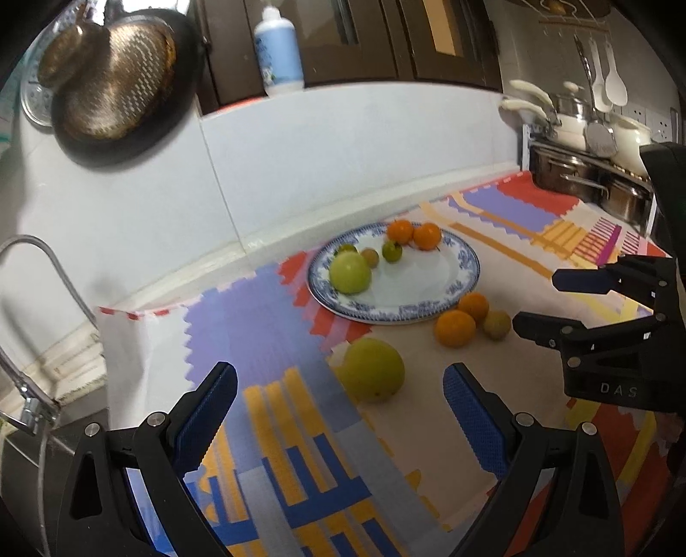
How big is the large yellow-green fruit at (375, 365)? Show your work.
True span ≈ 4.8 cm
Endpoints: (356, 400), (388, 344)
Apparent span = √((388 - 356)² + (400 - 344)²) = 64 px
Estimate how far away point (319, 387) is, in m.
0.22
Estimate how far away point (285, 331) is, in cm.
28.2
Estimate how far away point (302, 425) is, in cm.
19.1
